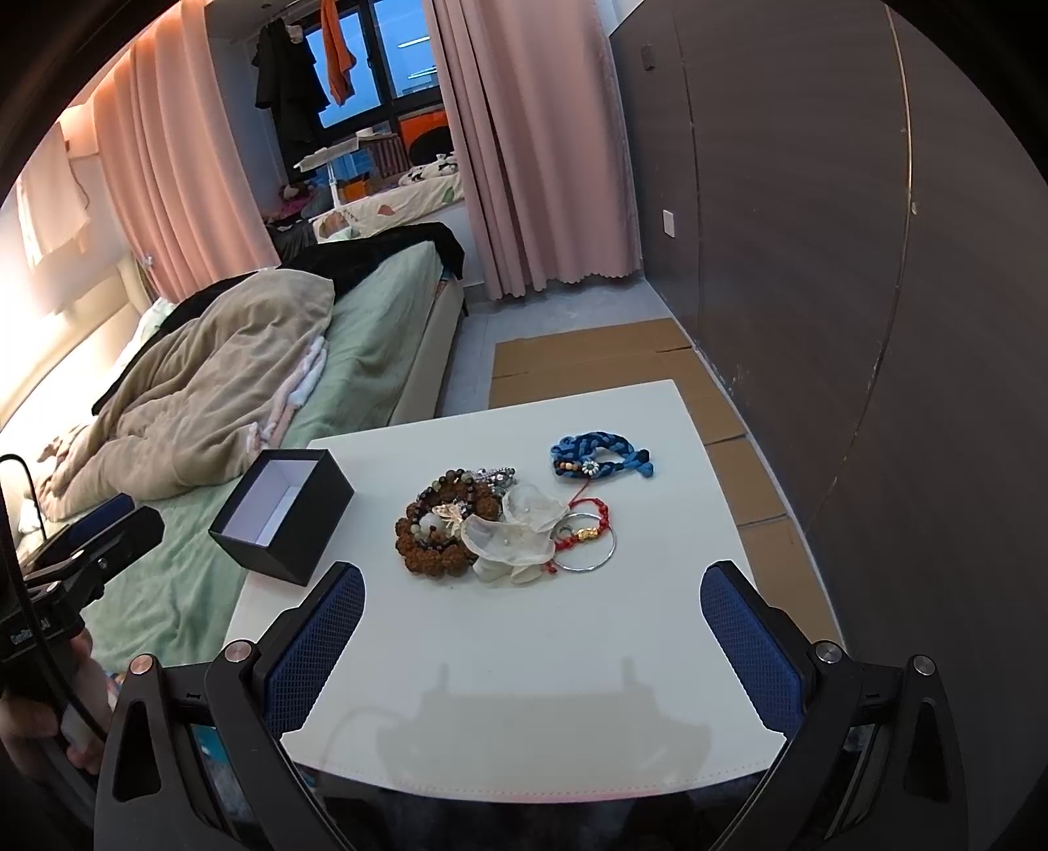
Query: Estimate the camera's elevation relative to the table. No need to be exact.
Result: The camera is at 255 millimetres.
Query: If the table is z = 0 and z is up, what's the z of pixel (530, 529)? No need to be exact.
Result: Its height is 18 millimetres.
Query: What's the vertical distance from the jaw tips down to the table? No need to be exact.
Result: I'd estimate 141 millimetres.
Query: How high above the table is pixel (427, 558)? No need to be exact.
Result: Its height is 20 millimetres.
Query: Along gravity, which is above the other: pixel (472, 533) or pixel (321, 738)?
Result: It's pixel (472, 533).
